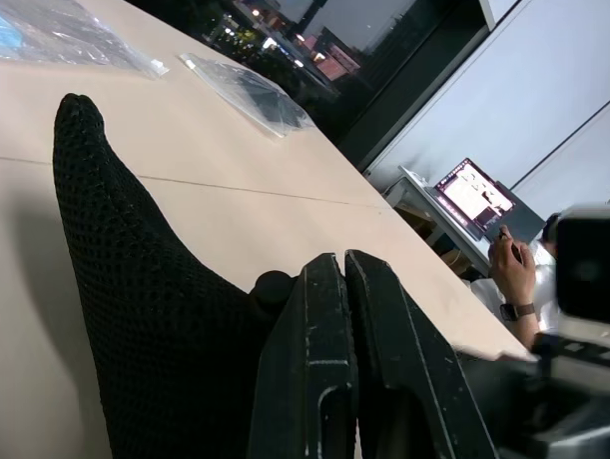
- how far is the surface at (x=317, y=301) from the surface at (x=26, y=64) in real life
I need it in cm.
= 29.4
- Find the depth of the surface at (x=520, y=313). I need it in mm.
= 883
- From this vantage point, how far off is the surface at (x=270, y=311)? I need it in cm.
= 9.4
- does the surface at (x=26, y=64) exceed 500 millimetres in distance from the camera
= No
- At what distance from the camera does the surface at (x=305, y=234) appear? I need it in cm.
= 37.7
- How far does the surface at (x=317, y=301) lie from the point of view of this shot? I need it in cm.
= 7.2
